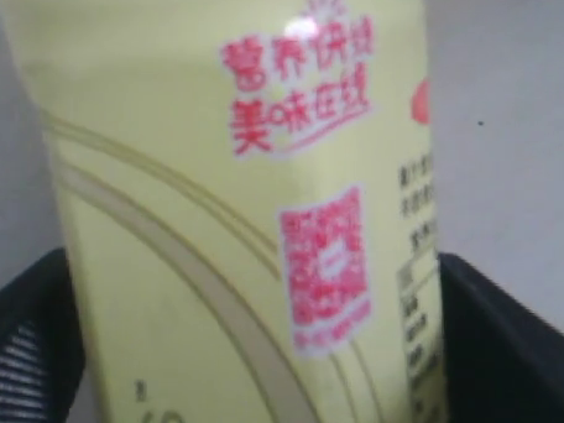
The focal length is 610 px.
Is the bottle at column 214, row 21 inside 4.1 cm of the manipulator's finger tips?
no
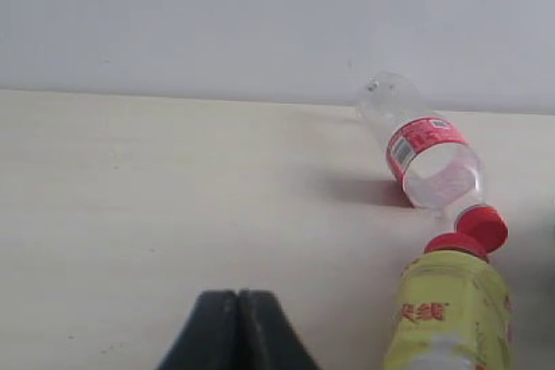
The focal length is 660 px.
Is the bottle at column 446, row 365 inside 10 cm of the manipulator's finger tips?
no
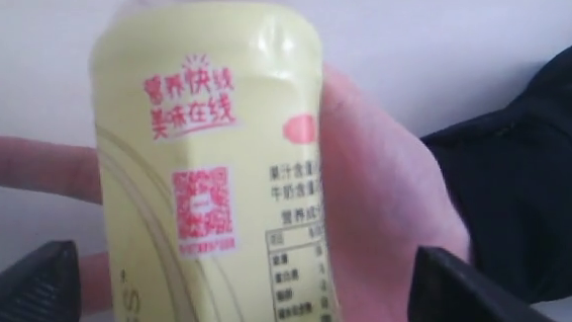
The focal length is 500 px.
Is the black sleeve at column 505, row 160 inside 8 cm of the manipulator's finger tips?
no
